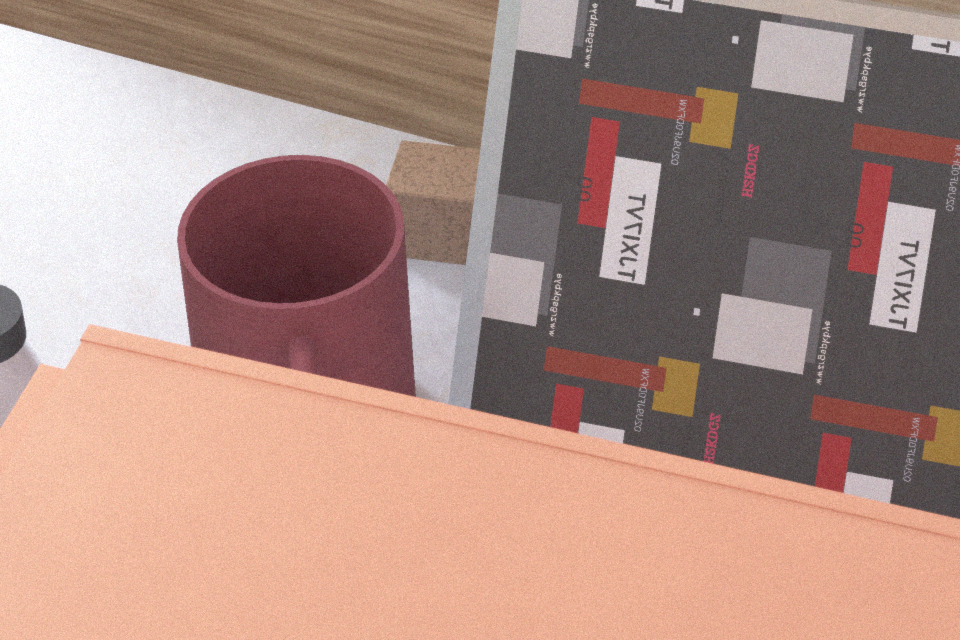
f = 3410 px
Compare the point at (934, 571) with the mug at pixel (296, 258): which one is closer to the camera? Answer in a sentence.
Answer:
The point at (934, 571) is closer to the camera.
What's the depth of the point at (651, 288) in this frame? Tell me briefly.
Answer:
4.2 ft, roughly.
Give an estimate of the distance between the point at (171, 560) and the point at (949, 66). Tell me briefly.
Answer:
Around 1.6 ft.
